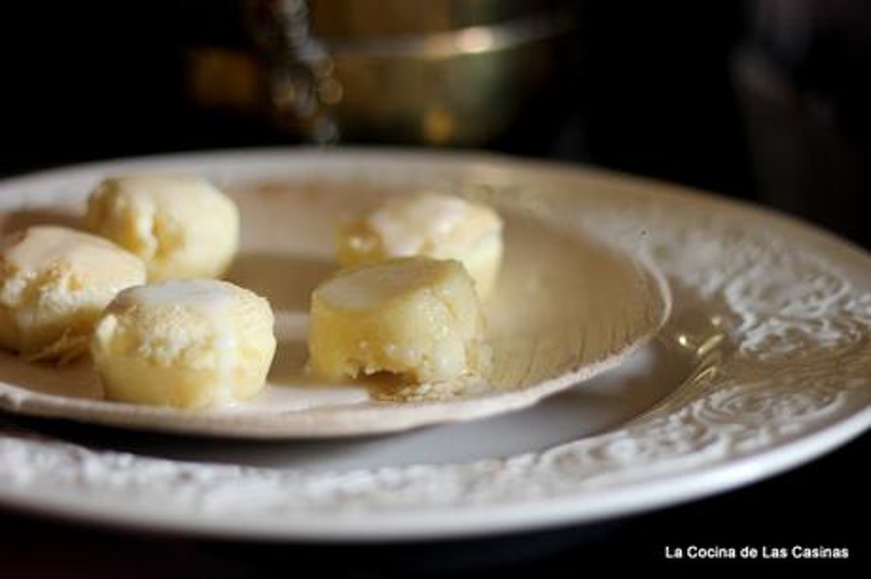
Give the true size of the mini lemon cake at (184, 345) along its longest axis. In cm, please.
4.5 cm
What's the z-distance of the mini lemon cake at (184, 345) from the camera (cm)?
50.6 cm
